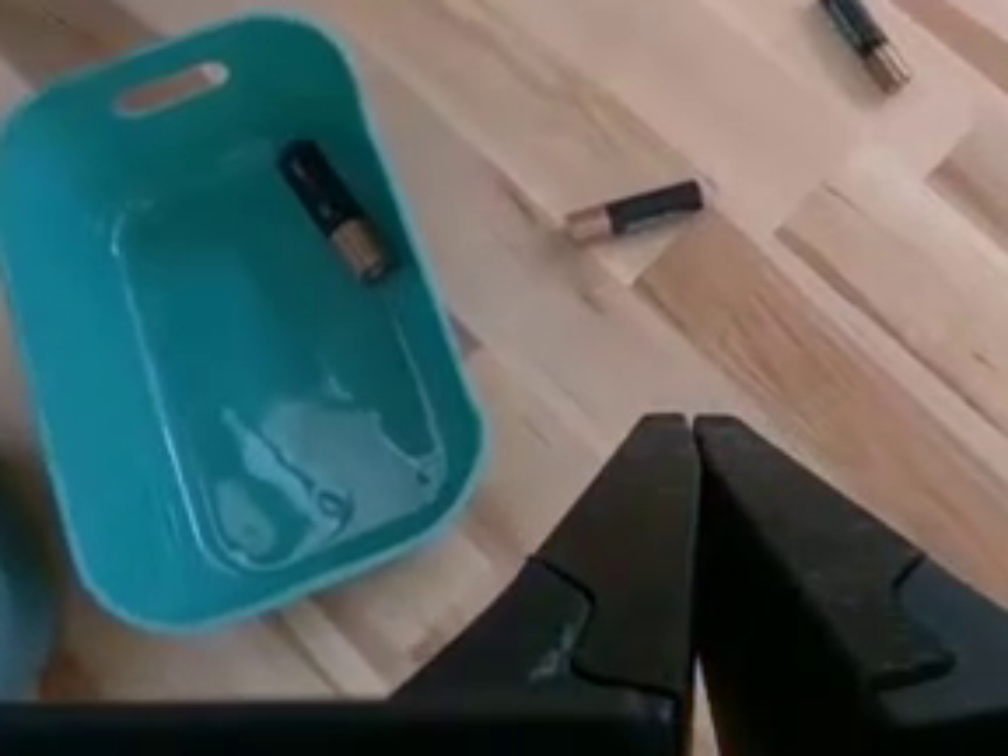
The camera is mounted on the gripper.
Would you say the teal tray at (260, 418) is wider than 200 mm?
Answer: No
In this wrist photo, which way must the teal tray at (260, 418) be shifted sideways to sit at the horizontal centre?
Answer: Right
